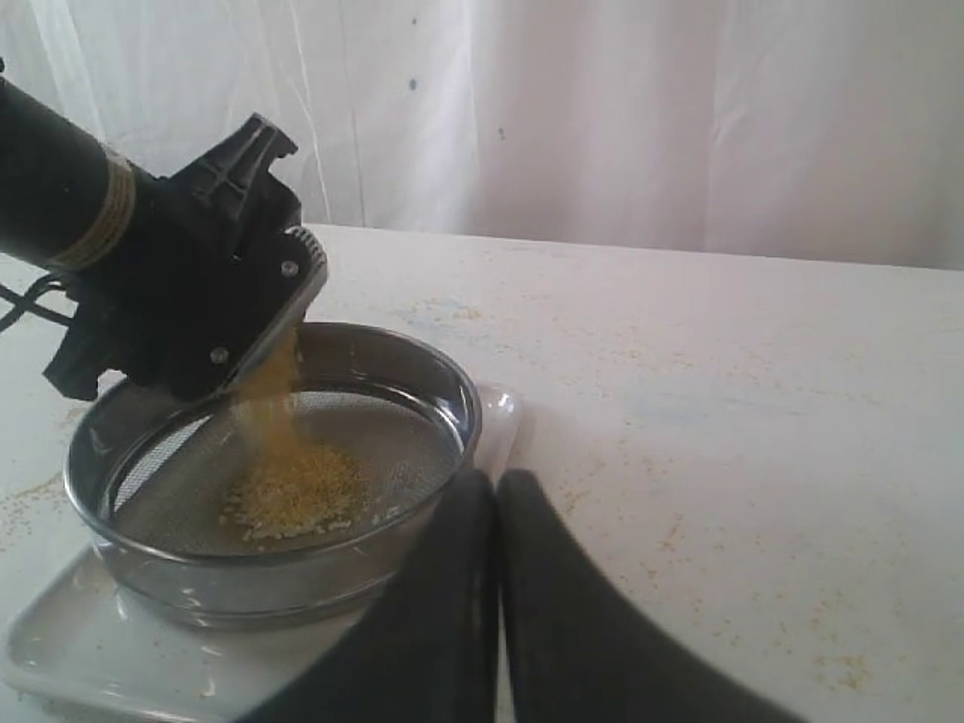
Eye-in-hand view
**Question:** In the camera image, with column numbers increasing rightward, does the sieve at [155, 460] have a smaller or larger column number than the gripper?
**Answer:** smaller

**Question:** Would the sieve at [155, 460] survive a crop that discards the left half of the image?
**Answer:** no

